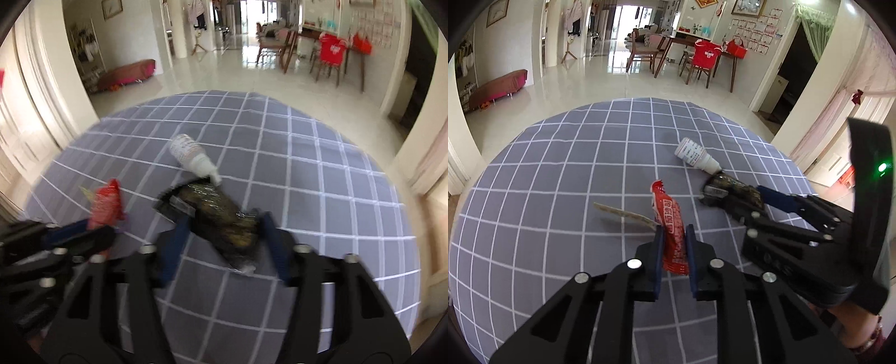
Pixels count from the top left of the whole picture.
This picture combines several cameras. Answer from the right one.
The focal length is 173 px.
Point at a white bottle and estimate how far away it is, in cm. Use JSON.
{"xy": [694, 156], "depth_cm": 17.6}
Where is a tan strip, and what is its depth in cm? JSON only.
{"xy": [627, 215], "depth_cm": 13.4}
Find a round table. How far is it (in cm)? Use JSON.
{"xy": [560, 174], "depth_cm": 14.5}
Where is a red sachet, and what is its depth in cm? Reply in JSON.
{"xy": [672, 224], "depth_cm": 11.3}
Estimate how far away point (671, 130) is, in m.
0.223
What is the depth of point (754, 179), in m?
0.204
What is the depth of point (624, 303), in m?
0.053
